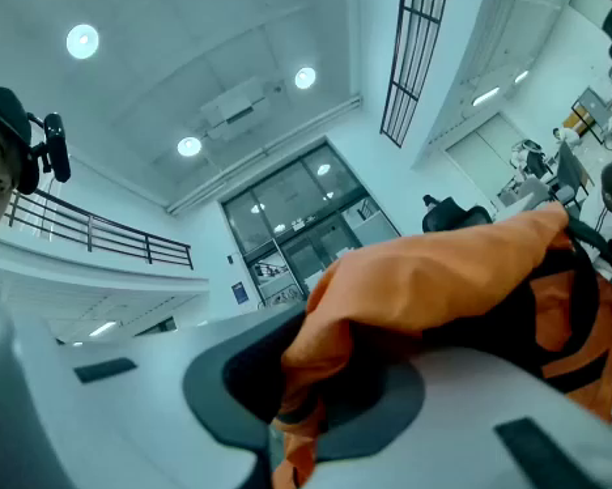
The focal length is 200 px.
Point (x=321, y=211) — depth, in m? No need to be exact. 4.8
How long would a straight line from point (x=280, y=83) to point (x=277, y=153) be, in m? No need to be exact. 2.0
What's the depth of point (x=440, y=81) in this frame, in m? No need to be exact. 2.0
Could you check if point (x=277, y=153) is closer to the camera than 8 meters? Yes.
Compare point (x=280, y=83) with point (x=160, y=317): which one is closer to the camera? point (x=280, y=83)
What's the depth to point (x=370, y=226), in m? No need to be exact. 4.6
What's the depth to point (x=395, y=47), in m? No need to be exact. 2.2
